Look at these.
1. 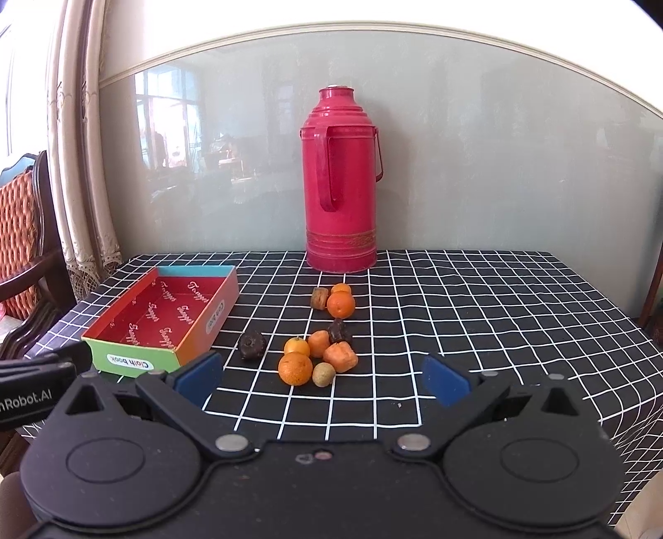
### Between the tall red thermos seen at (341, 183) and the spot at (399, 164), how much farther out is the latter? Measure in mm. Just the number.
118

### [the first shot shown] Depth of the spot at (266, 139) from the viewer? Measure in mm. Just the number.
656

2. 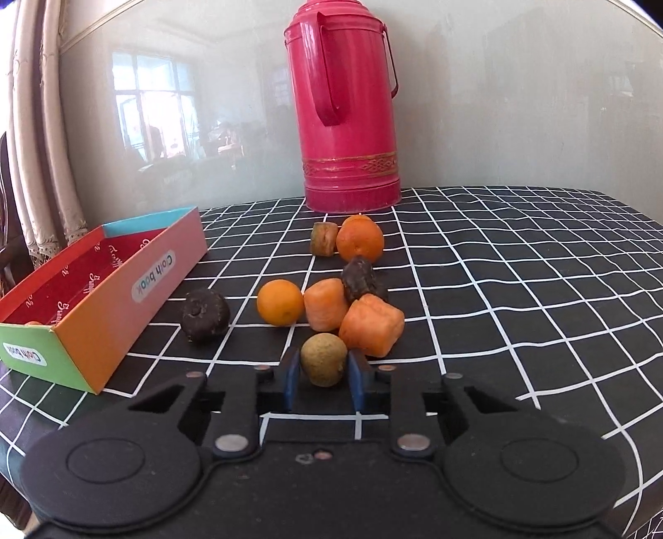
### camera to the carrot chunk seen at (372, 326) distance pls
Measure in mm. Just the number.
161

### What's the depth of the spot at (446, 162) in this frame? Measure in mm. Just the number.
506

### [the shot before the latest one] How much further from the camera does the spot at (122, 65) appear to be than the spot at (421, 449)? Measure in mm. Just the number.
517

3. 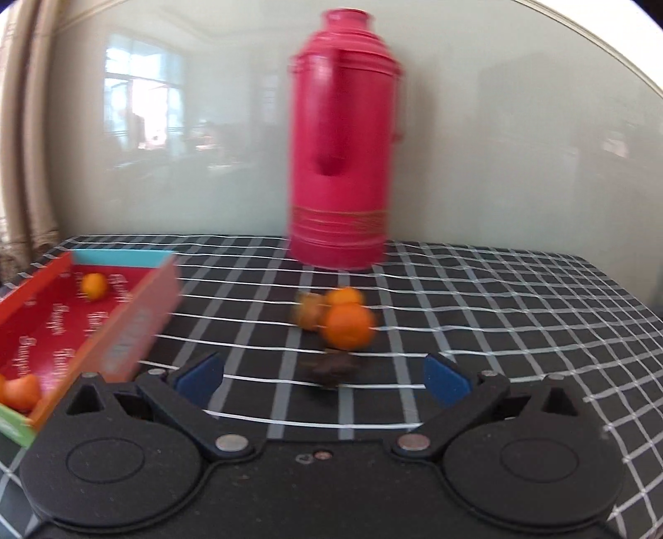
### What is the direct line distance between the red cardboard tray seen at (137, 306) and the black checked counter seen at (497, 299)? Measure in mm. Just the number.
401

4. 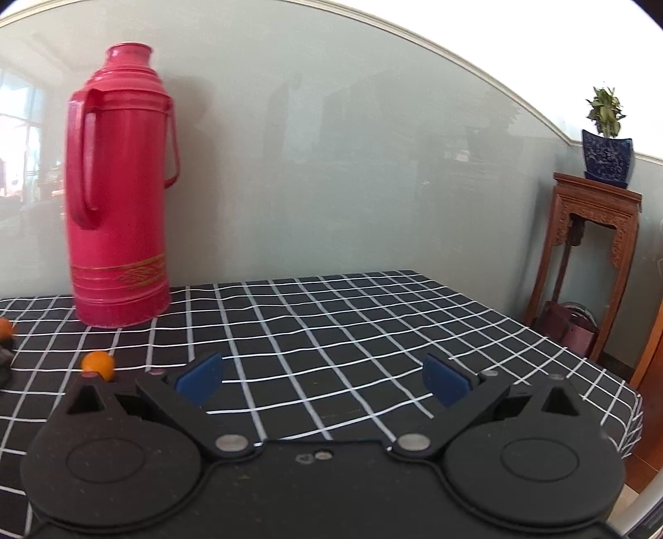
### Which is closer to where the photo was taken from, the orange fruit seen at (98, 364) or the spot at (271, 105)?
orange fruit seen at (98, 364)

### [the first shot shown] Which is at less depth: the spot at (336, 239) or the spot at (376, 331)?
spot at (376, 331)

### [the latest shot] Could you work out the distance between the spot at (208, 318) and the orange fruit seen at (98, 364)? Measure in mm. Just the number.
174

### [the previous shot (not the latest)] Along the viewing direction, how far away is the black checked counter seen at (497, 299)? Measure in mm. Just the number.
352

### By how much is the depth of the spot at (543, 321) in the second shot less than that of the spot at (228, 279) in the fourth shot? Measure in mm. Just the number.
347

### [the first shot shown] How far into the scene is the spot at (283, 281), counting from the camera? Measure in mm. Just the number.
587

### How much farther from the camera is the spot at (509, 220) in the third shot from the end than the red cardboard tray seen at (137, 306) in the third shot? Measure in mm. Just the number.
118

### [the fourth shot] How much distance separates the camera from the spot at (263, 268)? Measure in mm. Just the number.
541

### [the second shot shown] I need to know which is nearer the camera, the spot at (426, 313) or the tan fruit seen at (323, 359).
tan fruit seen at (323, 359)

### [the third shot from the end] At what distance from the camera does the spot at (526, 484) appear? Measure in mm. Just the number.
37

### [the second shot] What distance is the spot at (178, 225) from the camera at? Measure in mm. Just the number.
285

